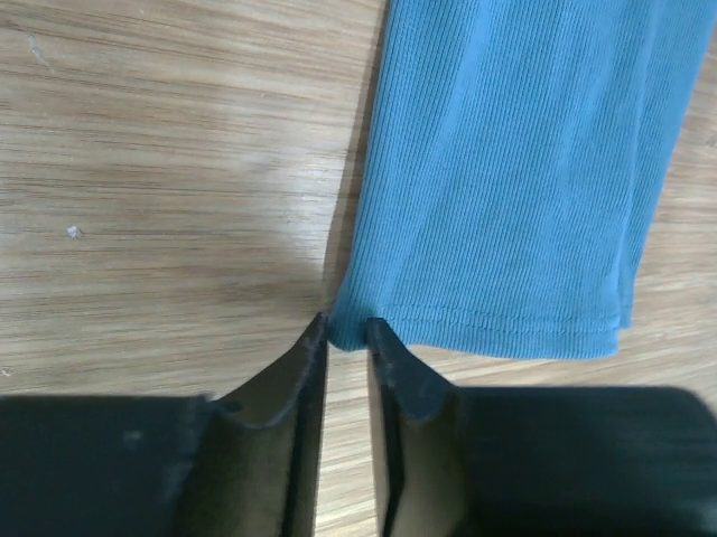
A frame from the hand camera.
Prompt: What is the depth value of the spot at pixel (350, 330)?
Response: ~15.2 cm

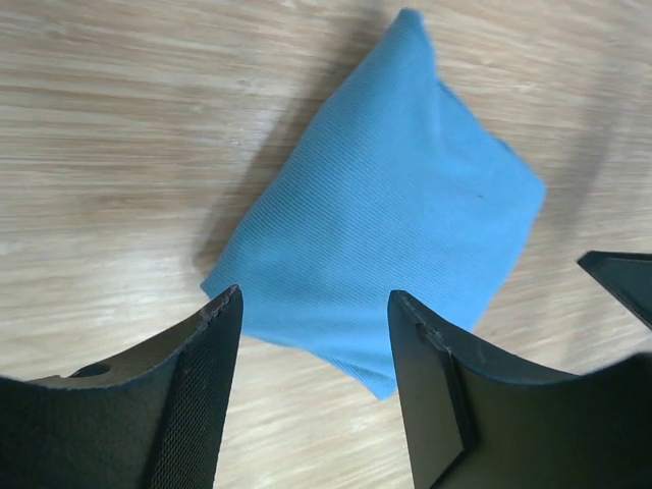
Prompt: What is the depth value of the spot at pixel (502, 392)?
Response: ~5.8 cm

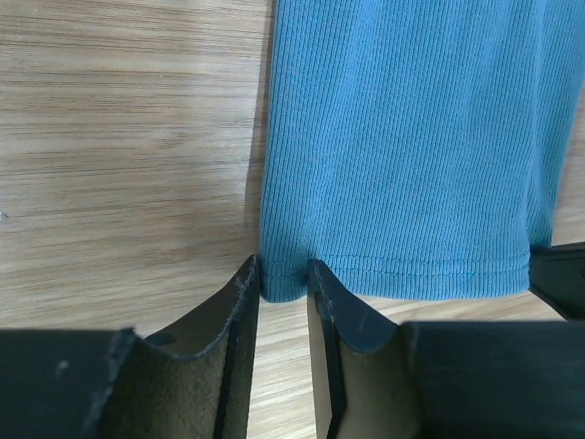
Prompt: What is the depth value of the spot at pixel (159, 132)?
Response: ~12.3 cm

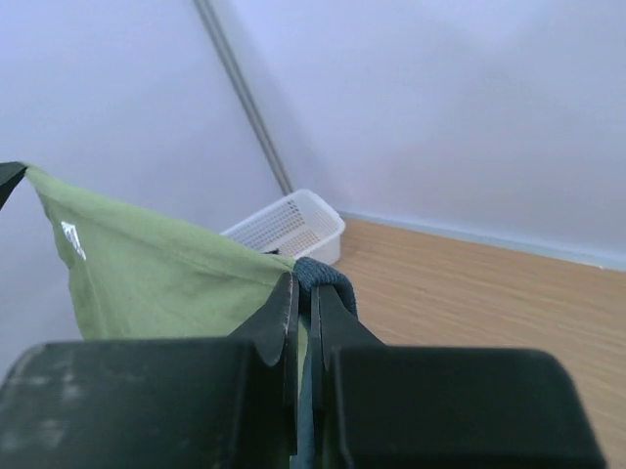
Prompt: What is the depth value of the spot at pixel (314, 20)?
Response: ~74.6 cm

